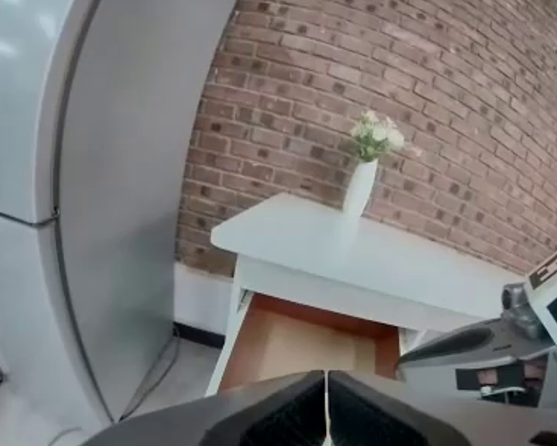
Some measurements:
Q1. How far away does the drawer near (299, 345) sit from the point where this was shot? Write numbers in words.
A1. forty-two centimetres

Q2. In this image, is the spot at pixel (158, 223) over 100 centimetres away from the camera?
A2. no

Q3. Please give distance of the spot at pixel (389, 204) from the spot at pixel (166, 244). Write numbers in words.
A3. eighty-four centimetres

